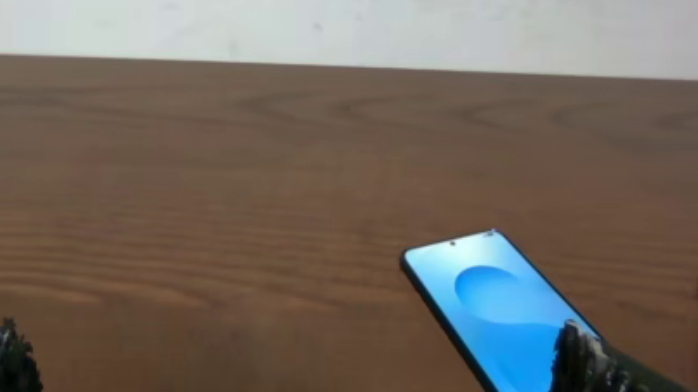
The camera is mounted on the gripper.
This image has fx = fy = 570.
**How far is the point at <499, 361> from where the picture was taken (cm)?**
About 30.1 cm

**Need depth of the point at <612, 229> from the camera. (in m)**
About 0.412 m

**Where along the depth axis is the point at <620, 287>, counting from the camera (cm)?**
About 36.4 cm

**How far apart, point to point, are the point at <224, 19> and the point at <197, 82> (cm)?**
About 7.4 cm

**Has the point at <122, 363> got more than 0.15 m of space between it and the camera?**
Yes

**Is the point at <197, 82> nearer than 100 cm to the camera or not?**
Yes

